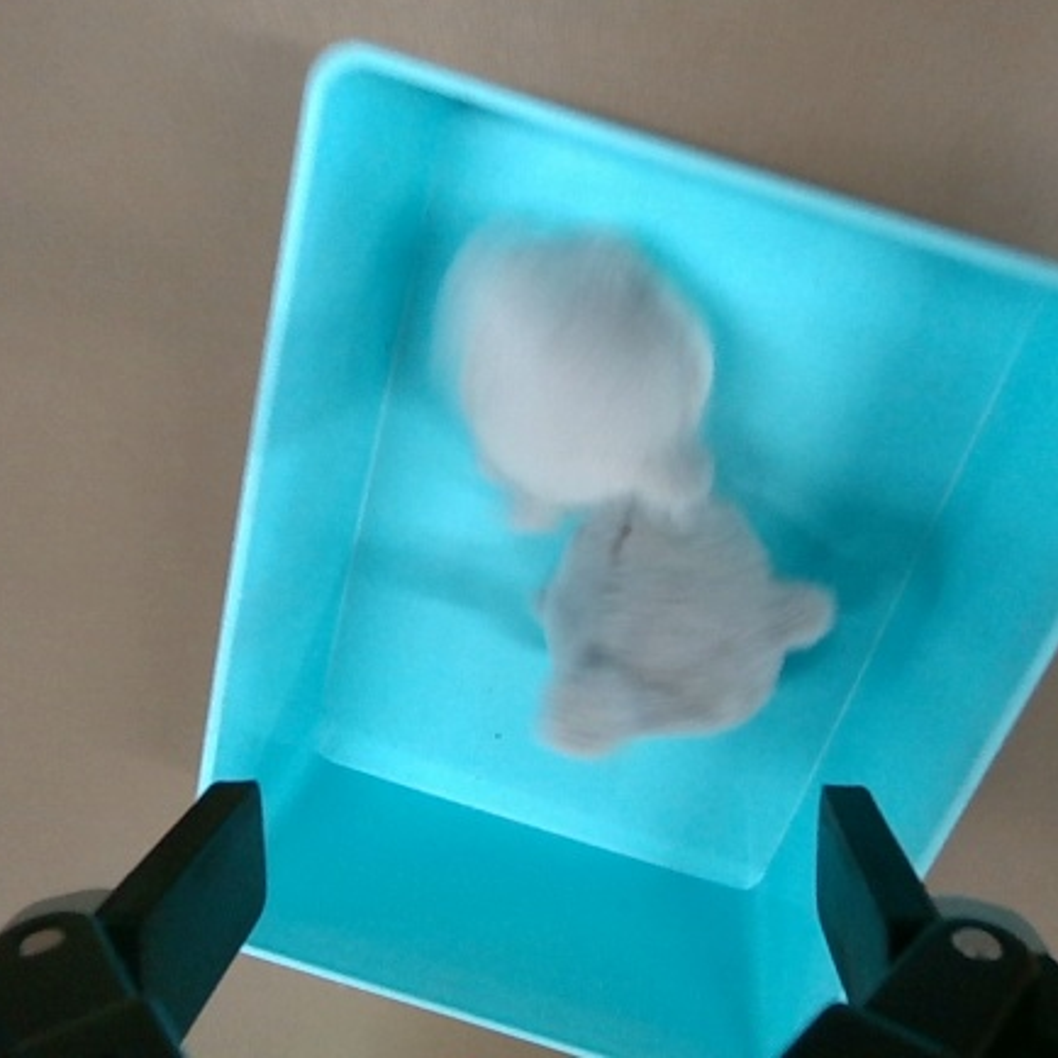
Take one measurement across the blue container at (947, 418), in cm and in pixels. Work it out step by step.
Real span ≈ 24.1 cm
Edge pixels: (246, 479), (1013, 722)
Span in the image = √((1013 − 246)² + (722 − 479)²) = 805 px
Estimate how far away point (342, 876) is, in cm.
38.8
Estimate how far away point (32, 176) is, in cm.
34.9
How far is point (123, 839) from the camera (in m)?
0.471
